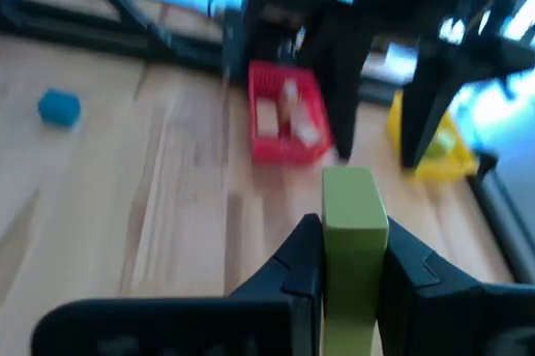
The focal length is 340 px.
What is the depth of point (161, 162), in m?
0.415
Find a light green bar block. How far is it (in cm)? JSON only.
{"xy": [356, 226], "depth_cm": 7.9}
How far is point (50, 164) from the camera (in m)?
0.368
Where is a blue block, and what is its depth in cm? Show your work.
Position in the image: (59, 106)
Endpoints: (55, 124), (63, 91)
Apparent span = √((63 - 55)² + (124 - 91)²) = 34 px
Real span ≈ 4.0 cm
Distance from the camera = focal length × real span / apparent span = 340 × 4.0 / 34 = 40.0 cm
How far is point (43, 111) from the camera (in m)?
0.381
